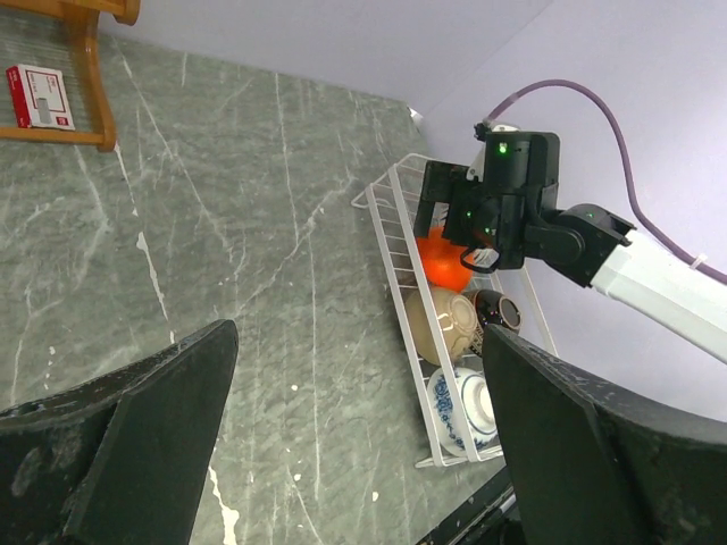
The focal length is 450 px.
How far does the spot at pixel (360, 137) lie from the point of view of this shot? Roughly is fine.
79 cm
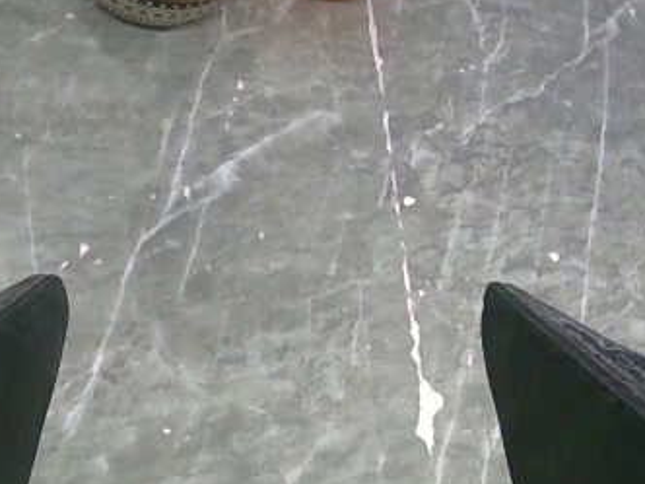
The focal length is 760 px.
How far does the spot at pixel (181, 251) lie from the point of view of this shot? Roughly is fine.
41 cm
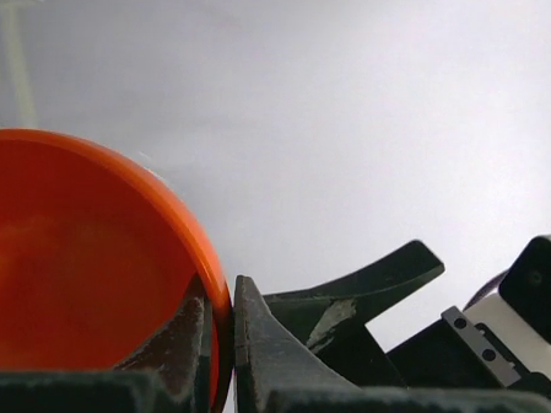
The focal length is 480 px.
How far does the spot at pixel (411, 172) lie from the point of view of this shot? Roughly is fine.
64 cm
